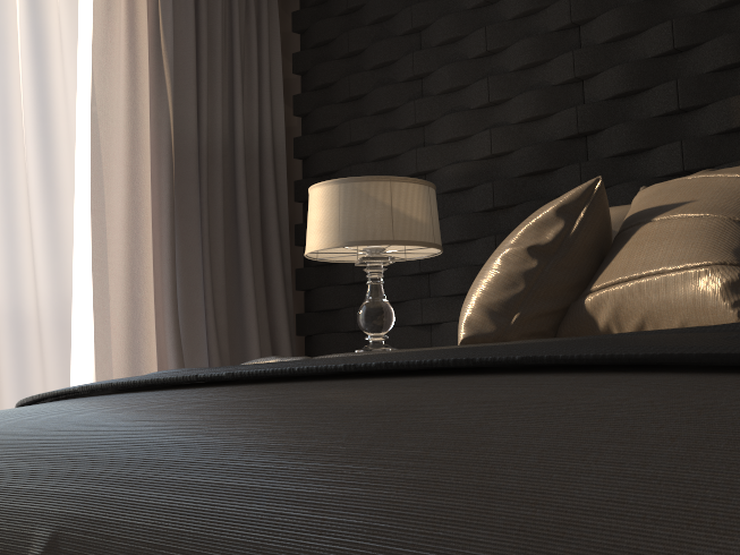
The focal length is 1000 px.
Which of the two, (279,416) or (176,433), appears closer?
(279,416)

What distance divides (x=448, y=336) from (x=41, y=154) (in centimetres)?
164

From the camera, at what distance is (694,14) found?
3018 mm

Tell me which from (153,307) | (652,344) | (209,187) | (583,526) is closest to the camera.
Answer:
(583,526)

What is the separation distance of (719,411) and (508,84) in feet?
9.84

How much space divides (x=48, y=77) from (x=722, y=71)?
2.42 metres

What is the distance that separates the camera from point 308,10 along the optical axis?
455 cm

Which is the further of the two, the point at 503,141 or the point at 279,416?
the point at 503,141

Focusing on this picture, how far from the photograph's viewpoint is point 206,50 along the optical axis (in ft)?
14.2

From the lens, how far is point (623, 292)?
76.3 inches

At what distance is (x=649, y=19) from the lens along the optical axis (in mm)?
3154

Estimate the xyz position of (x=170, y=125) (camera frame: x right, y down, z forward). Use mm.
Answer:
(-796, -616, 4089)

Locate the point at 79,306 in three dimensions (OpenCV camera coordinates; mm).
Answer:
(-1060, 101, 3830)

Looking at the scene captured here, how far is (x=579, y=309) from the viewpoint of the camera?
204cm

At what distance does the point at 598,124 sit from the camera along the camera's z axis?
329 centimetres

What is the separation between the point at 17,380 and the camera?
3638 millimetres

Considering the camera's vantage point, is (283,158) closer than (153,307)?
No

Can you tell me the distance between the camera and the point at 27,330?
3651 millimetres

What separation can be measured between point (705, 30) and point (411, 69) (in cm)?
133

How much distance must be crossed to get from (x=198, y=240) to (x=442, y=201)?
1033 mm

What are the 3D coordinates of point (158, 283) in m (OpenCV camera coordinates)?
(-0.83, 0.02, 4.05)

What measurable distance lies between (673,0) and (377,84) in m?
1.44

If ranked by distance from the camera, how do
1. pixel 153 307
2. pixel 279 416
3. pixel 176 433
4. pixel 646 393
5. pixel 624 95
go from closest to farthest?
pixel 646 393 → pixel 279 416 → pixel 176 433 → pixel 624 95 → pixel 153 307
